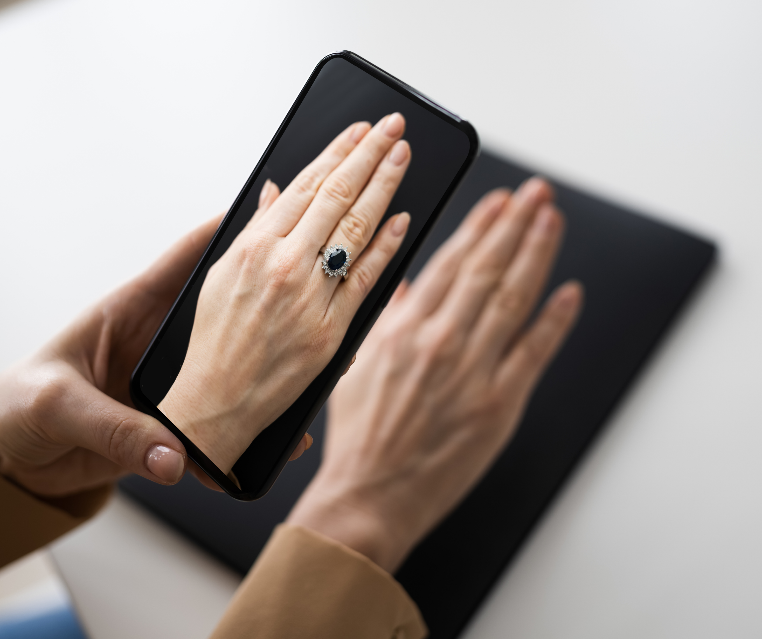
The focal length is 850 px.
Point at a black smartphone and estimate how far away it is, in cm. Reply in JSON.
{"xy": [282, 164], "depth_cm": 30.5}
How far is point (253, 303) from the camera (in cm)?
30.3
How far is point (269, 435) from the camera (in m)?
0.298
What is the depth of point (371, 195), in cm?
30.9
